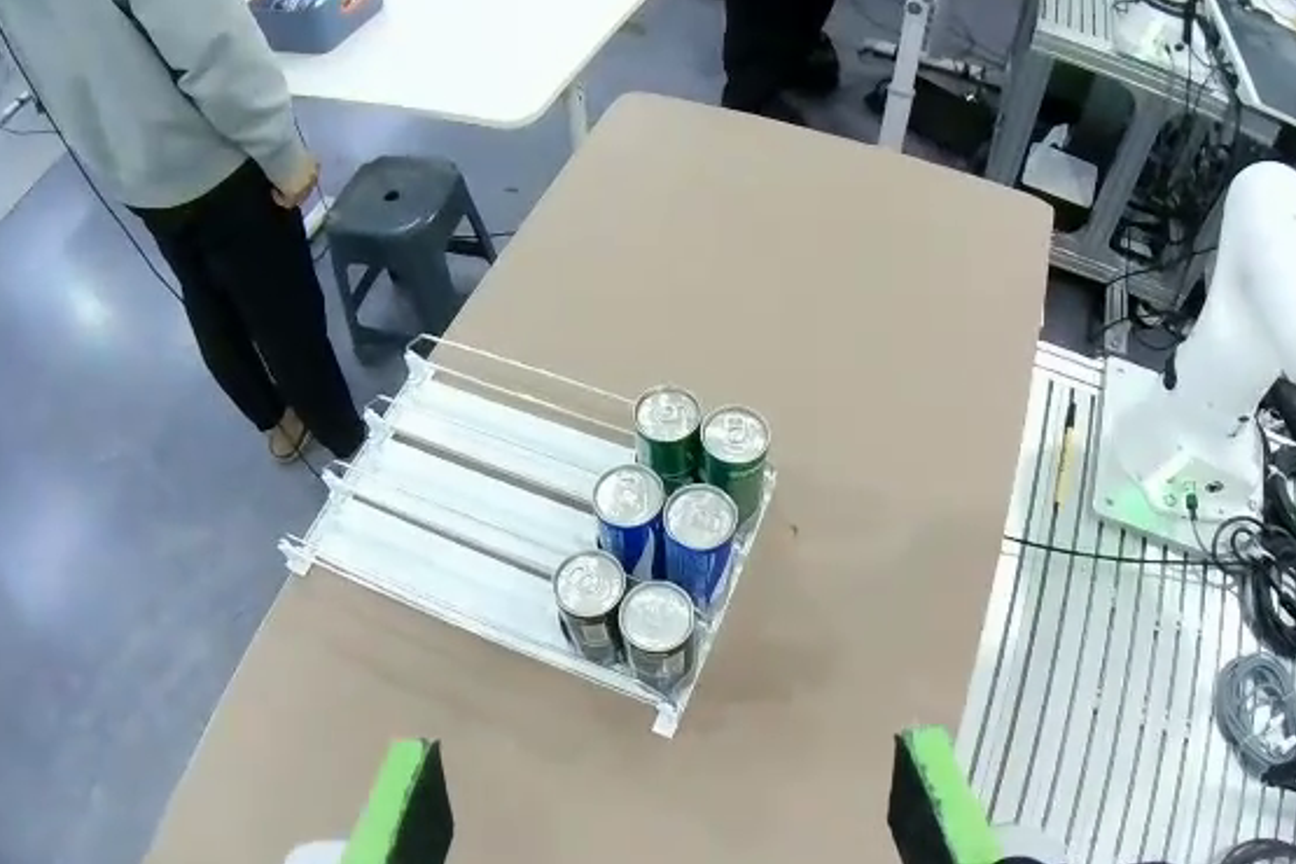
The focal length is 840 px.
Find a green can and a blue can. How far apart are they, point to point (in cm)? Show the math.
Green can: at (739, 435), depth ≈ 61.7 cm
Blue can: at (629, 493), depth ≈ 59.5 cm
Offset in the image plane ≈ 9.1 cm
Depth offset = 61.7 - 59.5 = 2.2 cm
Total distance = √(offset in the image plane² + depth offset²) = √(9.1² + 2.2²) = 9.4 cm
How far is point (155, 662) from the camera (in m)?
1.577
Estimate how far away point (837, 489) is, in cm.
75.8
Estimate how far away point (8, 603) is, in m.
1.628
